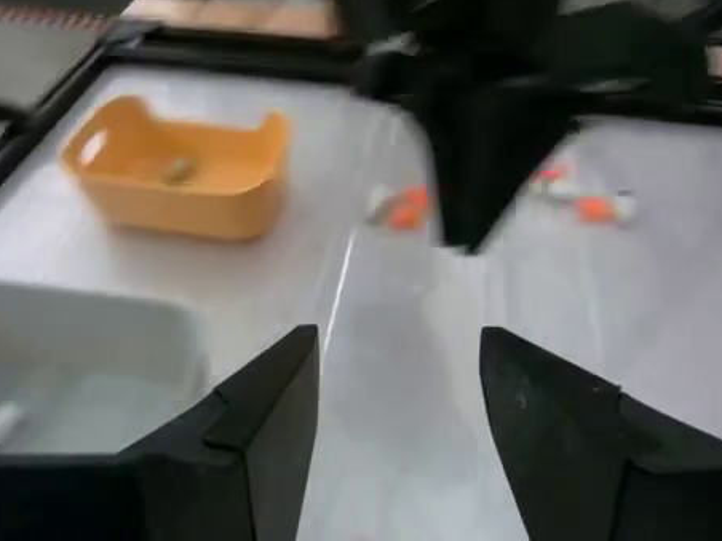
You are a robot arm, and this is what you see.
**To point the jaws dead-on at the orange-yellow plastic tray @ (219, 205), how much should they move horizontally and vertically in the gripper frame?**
left 4.0in, then down 1.2in

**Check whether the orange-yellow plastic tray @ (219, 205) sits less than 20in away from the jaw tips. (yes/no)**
yes

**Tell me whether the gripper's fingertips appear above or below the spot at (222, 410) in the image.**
above

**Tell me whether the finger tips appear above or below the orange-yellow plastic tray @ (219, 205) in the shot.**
below

